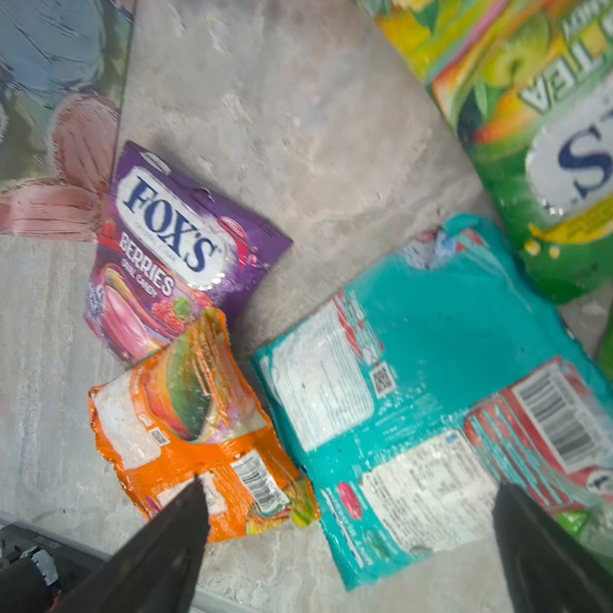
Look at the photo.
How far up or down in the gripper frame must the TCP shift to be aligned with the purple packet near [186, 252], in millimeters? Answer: up by 23 mm
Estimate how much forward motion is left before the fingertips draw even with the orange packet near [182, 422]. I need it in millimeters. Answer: 82 mm
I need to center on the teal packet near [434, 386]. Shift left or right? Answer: right
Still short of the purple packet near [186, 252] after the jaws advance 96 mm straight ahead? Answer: yep
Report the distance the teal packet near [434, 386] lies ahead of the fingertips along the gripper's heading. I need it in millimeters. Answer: 50 mm
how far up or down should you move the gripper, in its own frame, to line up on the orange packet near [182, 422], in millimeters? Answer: down by 51 mm
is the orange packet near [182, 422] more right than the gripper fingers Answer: nope
